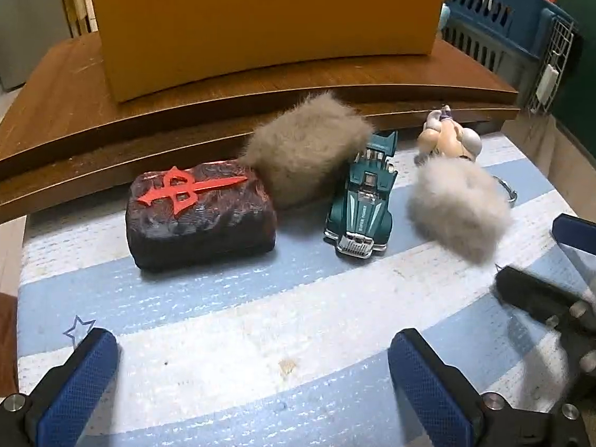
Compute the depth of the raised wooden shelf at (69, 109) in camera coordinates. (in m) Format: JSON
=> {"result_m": 0.149}
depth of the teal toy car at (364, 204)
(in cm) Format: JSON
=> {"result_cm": 12.8}
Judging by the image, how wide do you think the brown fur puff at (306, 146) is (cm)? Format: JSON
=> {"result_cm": 3.8}
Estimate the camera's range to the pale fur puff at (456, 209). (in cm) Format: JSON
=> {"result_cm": 12.1}
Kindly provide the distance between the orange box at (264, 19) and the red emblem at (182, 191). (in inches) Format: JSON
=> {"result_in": 4.0}
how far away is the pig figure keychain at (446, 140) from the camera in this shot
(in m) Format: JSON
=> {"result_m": 0.150}
